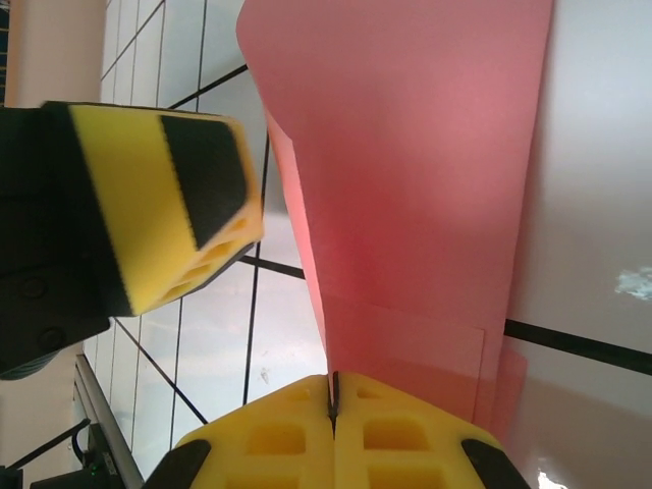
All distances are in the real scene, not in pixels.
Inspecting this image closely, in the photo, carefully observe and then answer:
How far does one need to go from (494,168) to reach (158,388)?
29.6 cm

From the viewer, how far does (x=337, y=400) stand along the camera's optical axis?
0.08 meters

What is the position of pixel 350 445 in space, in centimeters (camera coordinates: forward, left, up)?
(6.2, -0.4, -3.0)

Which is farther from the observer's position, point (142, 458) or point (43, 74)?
point (43, 74)

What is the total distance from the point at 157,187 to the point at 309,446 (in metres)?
0.06

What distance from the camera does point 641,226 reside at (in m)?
0.08

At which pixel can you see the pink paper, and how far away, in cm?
[408,153], 11.8 cm

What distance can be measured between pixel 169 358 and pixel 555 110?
0.28m

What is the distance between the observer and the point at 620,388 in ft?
0.26

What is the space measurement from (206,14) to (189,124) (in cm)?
23.1

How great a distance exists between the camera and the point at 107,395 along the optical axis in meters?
0.45

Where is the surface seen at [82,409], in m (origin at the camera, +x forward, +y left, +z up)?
(0.580, 0.355, -0.233)

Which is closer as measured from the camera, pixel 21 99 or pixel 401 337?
pixel 401 337

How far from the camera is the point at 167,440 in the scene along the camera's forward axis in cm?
28.4

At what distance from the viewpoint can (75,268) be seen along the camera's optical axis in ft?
0.35

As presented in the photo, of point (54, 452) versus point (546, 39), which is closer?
point (546, 39)

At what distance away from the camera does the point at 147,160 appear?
0.273ft

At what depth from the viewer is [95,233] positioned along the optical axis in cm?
9.5
